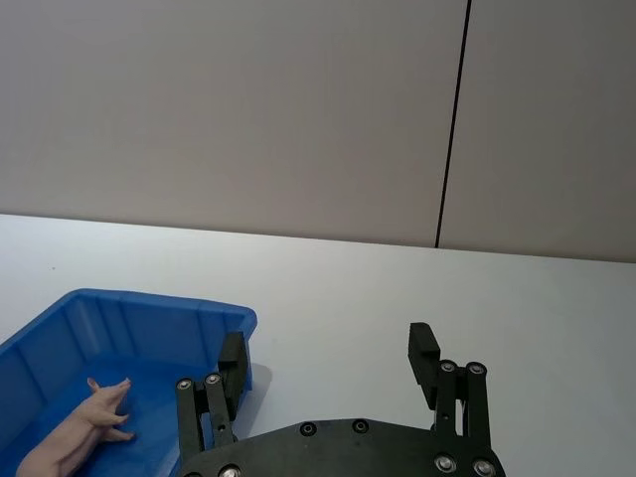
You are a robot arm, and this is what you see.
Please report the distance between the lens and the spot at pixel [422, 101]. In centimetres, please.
47.4 cm.

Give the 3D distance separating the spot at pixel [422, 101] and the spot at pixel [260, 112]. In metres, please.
0.210 m.

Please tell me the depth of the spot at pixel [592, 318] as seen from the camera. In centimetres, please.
41.6 cm.

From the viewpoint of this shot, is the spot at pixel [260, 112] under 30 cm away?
No.

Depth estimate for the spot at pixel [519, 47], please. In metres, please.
0.426 m.

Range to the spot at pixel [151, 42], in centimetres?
51.0 cm.

